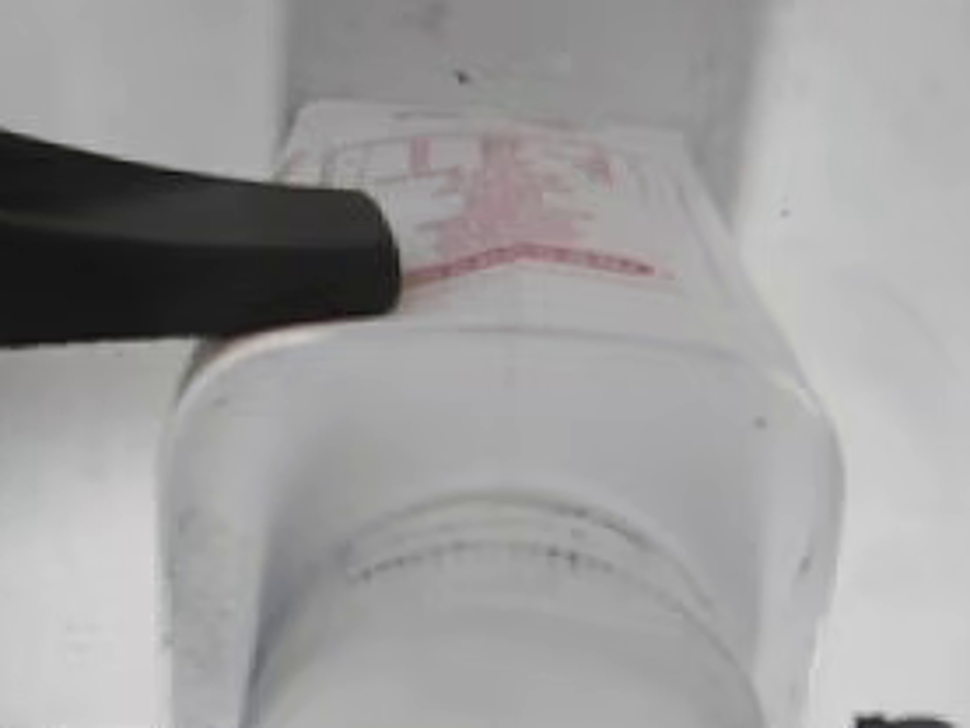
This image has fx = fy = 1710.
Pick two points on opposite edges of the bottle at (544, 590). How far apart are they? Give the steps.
Physical size ≈ 5.5 cm
Edge pixels: (163, 548), (821, 622)
Size in the image = √((821 - 163)² + (622 - 548)²) = 662 px
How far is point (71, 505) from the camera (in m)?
0.24
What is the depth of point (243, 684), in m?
0.14
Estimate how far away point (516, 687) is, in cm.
11.3
